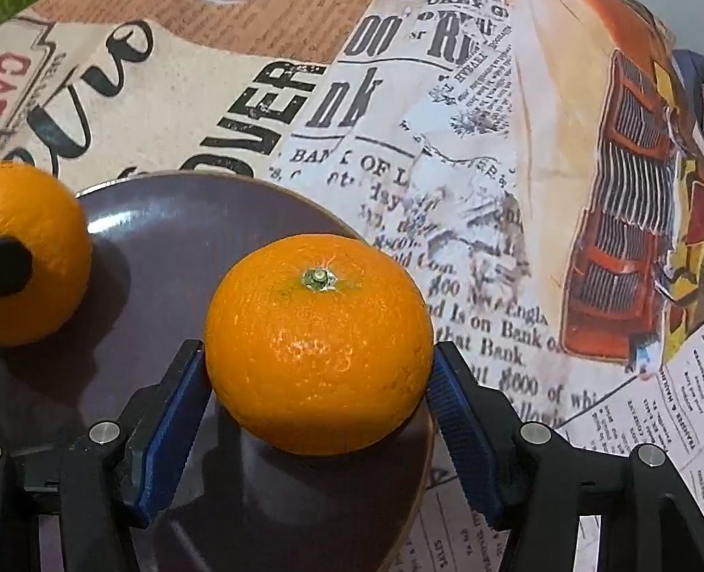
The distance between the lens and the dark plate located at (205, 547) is 11 cm.
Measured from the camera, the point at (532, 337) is 15 cm away.
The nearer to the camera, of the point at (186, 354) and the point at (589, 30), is the point at (186, 354).
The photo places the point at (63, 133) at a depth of 20 cm.
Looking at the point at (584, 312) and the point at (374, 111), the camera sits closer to the point at (584, 312).
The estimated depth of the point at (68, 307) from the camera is 13 cm.
